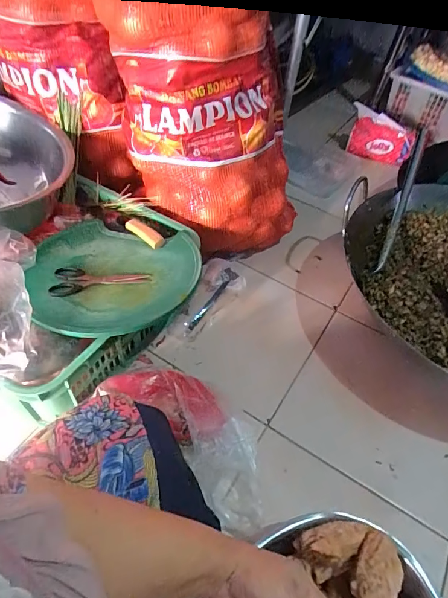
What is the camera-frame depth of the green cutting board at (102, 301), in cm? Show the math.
Edges: (24, 278), (202, 267)
Physical span across the view ≈ 29.0 cm
Apparent span = √((202 − 24)² + (278 − 267)²) = 178 px
Focal length ≈ 390 px
Depth = focal length × physical span ÷ apparent span = 390 × 29.0 ÷ 178 = 63.5 cm
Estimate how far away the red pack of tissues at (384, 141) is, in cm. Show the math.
Edges: (350, 133), (410, 153)
Physical span across the view ≈ 18.1 cm
Apparent span = √((410 − 350)² + (153 − 133)²) = 63 px
Depth = focal length × physical span ÷ apparent span = 390 × 18.1 ÷ 63 = 112.0 cm
